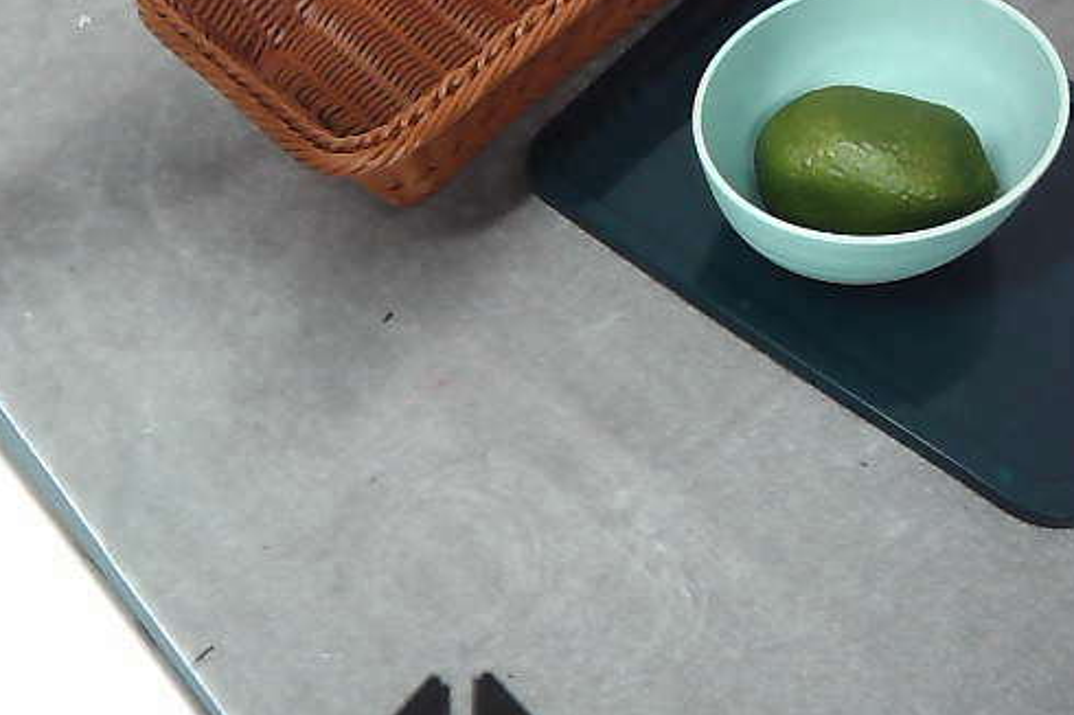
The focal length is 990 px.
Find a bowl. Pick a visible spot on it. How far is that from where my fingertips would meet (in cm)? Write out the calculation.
Where the fingertips would meet: pixel (463, 708), depth ≈ 12.3 cm
Bowl: pixel (768, 62), depth ≈ 37.3 cm
Ahead = object depth - fingertip depth = 37.3 - 12.3 = 25.0 cm
Right of the fingertips ≈ 11.6 cm
Down from the fingertips ≈ -18.3 cm
Distance = √(ahead² + right² + down²) = √(25.0² + 11.6² + (-18.3)²) = 33.1 cm
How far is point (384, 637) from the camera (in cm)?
36.1
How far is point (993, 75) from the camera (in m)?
0.353
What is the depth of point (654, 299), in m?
0.398
